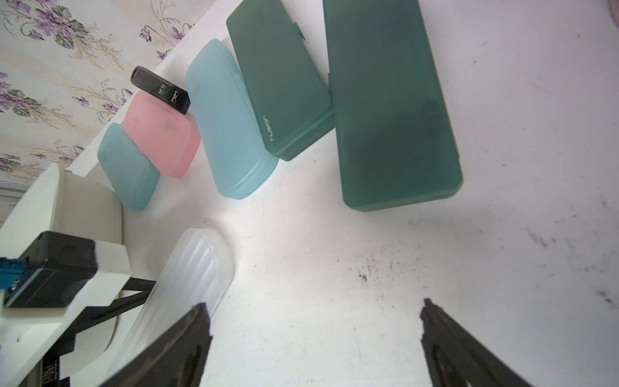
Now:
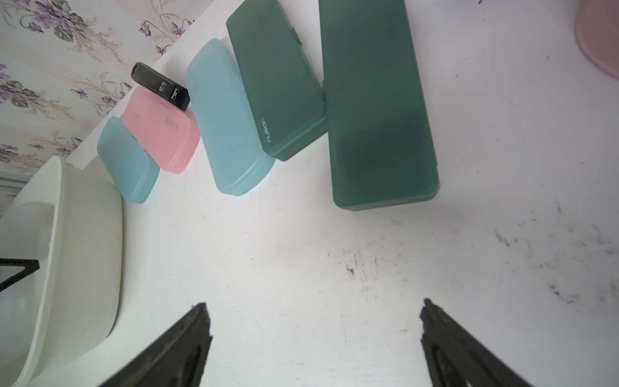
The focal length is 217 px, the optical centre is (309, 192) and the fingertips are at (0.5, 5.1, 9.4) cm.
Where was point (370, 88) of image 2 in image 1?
[380, 78]
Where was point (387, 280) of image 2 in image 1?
[404, 287]
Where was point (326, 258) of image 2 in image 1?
[336, 264]
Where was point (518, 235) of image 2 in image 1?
[556, 234]
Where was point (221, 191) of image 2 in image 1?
[222, 194]
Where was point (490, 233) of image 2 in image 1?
[522, 233]
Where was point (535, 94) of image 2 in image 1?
[567, 76]
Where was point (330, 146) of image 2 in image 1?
[338, 143]
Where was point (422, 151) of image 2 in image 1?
[440, 143]
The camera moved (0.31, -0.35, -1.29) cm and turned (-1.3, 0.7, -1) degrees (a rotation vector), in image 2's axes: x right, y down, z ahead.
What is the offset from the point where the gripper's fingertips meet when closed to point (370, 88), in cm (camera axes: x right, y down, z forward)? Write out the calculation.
Same point in image 1: (380, 78)
Lens distortion: small
Corrected for the turn = (380, 78) rotated by (1.3, -0.7, 1) degrees = (380, 73)
Disparity in y = 73 − 88 = -15 px
Pixels from centre = 73 − 192 = -119 px
Depth = (focal length × move down − pixels from centre × move ahead) ÷ disparity = (217 × (-0.35) − (-119) × (-1.29)) ÷ (-15) = (-75.95 − 153.51) ÷ (-15) = -229.46 ÷ (-15) = 15.3 cm
Right of the camera ≈ 4.3 cm
Down from the camera ≈ -6.9 cm
From the fingertips = (right, down, depth) − fingertips = (4.3, -6.9, 15.3) − (0.5, 5.1, 9.4) = (3.8, -12.0, 5.9) cm
Between the fingers? no
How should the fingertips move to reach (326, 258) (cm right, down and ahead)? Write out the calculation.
Same point in image 1: (336, 264)
Lens distortion: small
Corrected for the turn = (336, 264) rotated by (1.3, -0.7, 1) degrees = (332, 259)
Disparity in x = 332 − 326 = 6 px, too small to triangulate
Estimated depth ≈ 17.5 cm
Right of the camera ≈ 1.4 cm
Down from the camera ≈ 5.0 cm
From the fingertips = (right, down, depth) − fingertips = (1.4, 5.0, 17.5) − (0.5, 5.1, 9.4) = (0.9, -0.1, 8.1) cm
Between the fingers? no
